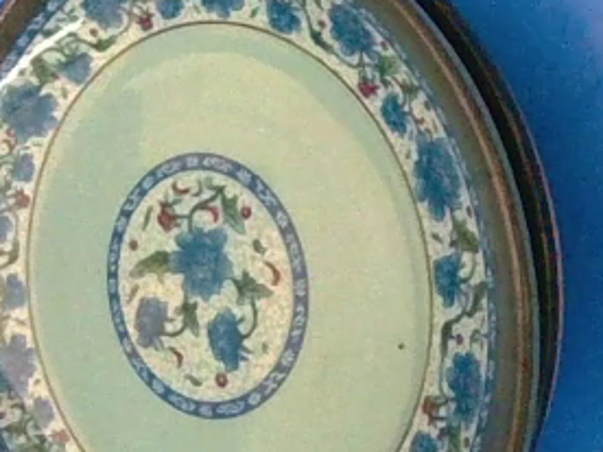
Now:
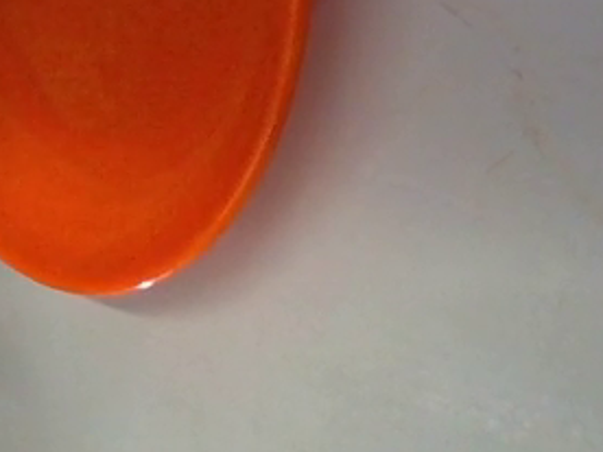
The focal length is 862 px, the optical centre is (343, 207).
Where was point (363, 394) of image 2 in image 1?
out of view
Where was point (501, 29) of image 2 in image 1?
out of view
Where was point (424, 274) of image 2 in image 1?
out of view
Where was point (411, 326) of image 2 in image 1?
out of view
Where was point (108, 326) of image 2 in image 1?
out of view
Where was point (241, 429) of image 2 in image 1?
out of view
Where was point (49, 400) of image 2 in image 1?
out of view
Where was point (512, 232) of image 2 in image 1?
out of view
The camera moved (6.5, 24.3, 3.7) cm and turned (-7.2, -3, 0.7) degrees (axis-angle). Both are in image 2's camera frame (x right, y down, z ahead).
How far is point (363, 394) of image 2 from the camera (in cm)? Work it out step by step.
Same point in image 1: out of view, so can't triangulate
Depth ≈ 17.8 cm
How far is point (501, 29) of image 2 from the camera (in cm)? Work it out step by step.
Same point in image 1: out of view, so can't triangulate
Depth ≈ 14.5 cm
